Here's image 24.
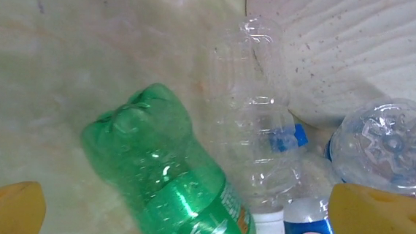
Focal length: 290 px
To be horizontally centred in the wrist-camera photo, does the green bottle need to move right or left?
right

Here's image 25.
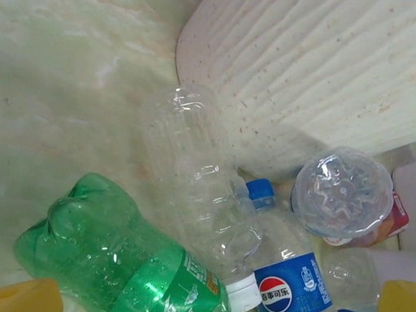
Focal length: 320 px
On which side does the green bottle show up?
left

